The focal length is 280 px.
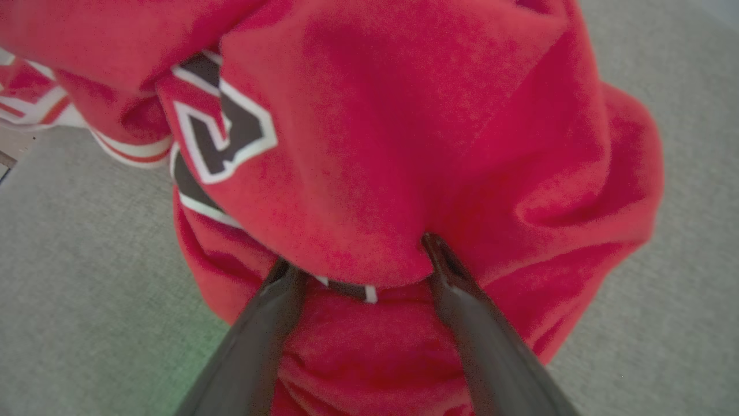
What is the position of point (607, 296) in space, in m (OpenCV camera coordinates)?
(0.103, 0.041, 0.118)

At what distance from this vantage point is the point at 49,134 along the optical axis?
0.128 m

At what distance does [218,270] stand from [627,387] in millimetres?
165

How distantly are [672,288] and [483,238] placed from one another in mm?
109

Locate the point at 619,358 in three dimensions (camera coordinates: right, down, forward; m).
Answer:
(0.104, 0.064, 0.112)

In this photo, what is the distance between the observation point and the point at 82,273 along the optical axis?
0.108m

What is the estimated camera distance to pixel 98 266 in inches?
4.30

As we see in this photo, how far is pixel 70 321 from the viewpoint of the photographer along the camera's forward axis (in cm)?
10.3

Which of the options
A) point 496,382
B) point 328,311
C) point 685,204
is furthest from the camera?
point 685,204

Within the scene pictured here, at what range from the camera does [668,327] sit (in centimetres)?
11.7

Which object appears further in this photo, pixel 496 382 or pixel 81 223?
pixel 81 223

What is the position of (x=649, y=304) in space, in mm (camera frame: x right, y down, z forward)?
(125, 45, 119)

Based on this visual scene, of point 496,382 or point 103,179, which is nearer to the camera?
point 496,382

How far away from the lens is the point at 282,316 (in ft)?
0.244

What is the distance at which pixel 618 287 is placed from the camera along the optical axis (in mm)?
120

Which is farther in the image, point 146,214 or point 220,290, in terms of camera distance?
point 146,214

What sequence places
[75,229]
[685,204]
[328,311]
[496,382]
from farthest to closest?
[685,204] → [75,229] → [328,311] → [496,382]

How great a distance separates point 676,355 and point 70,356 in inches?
9.68

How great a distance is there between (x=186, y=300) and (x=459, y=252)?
0.104m

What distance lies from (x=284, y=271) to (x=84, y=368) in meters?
0.091

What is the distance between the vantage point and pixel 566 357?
0.110m

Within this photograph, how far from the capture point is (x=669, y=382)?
111 mm

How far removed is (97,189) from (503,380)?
0.534 feet
